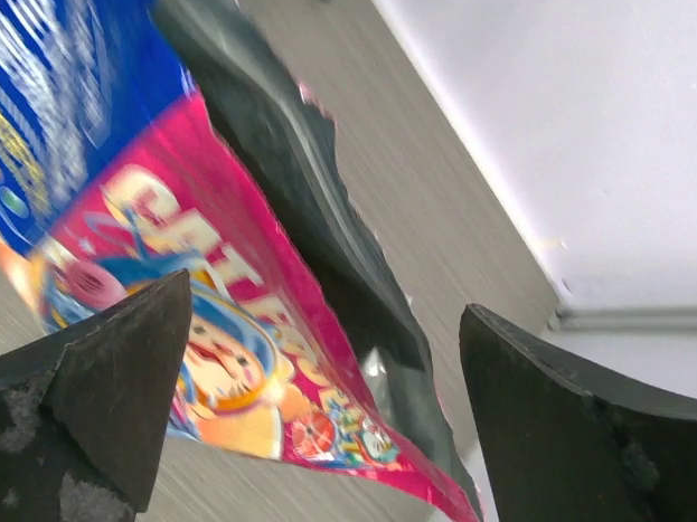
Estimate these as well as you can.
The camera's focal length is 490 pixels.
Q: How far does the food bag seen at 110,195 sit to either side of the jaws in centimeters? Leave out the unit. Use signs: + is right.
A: -8
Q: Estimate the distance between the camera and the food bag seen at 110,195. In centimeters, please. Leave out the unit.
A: 18
